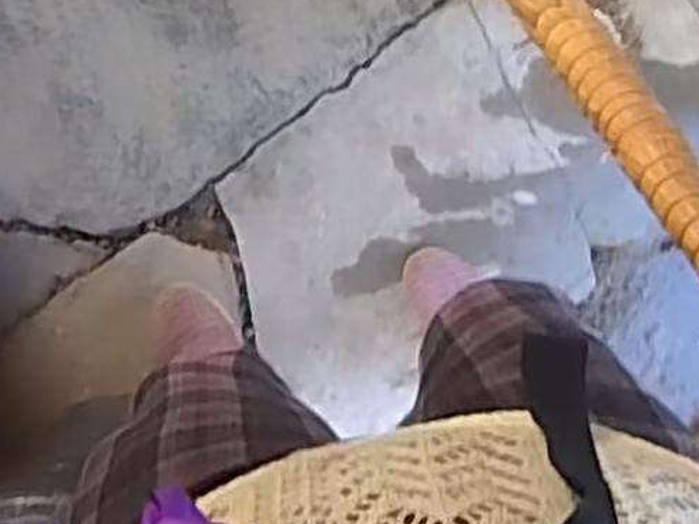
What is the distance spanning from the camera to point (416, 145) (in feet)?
4.09

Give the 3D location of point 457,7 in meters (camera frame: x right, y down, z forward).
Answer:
(0.136, -0.320, 1.241)

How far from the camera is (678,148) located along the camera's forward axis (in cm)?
59.1

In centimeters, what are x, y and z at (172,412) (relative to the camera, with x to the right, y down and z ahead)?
(-11.6, 9.7, 68.9)

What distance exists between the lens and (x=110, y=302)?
48.48 inches

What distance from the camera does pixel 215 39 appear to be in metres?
1.20

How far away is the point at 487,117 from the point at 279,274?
1.060 feet

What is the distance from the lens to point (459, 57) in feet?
4.07

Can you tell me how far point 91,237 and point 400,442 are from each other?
0.86 metres

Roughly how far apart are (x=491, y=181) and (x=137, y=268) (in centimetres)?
44.4

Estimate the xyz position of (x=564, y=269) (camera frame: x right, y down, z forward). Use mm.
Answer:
(272, 7, 1275)

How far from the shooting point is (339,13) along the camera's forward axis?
1.21m

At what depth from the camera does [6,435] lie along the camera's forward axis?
1.24 meters

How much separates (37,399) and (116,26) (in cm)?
45.3

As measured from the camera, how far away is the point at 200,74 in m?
1.20

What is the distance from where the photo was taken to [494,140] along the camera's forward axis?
1256mm

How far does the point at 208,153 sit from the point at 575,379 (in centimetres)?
81.0
